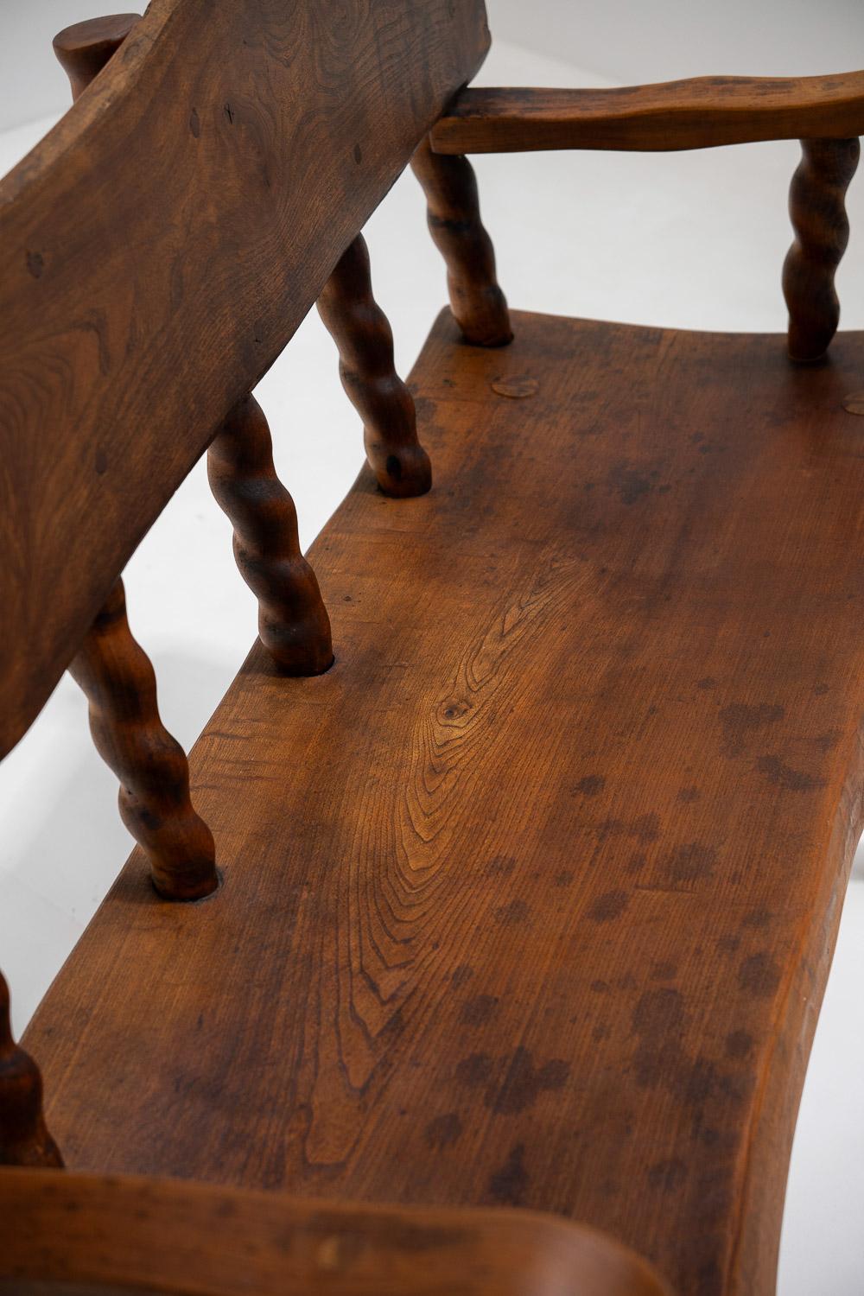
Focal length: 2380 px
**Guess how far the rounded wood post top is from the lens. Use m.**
1.77 m.

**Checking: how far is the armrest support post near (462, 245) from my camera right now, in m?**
2.32 m.

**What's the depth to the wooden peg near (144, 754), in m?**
1.74 m.

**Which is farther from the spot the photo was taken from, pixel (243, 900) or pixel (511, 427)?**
Pixel (511, 427).

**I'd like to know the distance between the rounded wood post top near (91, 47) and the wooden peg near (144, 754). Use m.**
0.53 m.

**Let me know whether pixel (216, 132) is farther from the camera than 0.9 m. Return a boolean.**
True

